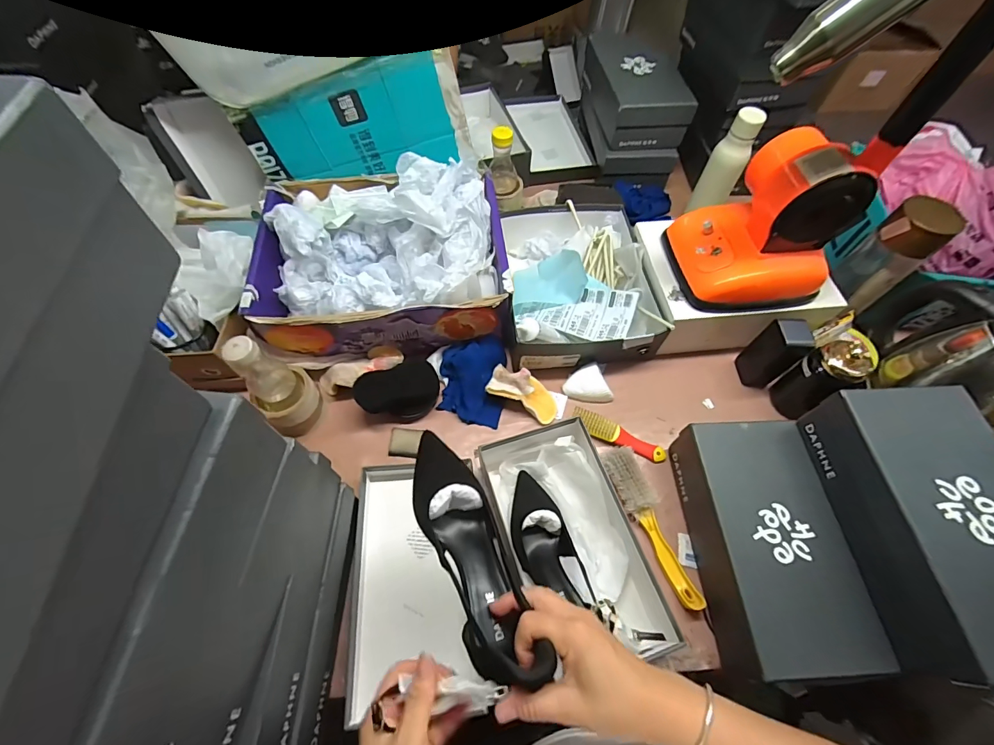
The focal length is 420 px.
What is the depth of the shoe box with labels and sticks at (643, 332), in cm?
77.9
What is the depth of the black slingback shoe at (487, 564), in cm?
39.8
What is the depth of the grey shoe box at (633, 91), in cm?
91.5
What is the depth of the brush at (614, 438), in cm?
67.5
